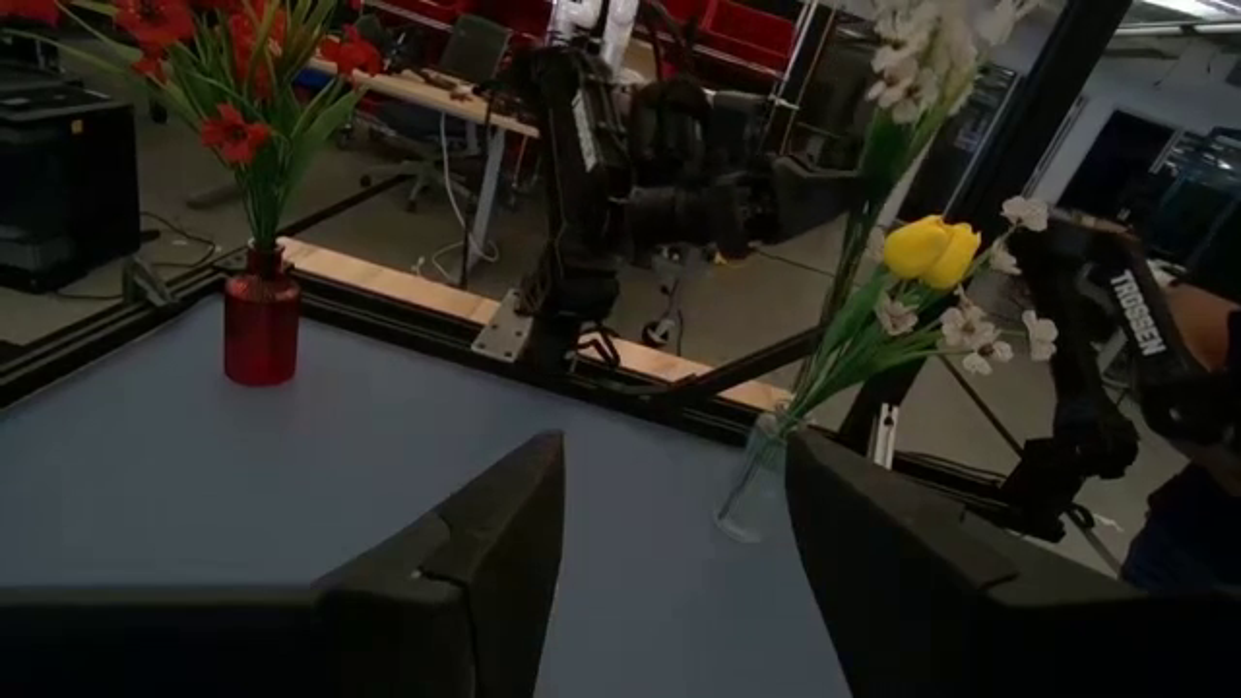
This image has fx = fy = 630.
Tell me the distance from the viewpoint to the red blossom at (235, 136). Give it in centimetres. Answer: 37.0 centimetres.
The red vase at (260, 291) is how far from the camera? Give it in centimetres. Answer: 53.5 centimetres.
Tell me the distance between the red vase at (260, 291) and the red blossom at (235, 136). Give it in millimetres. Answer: 199 millimetres.
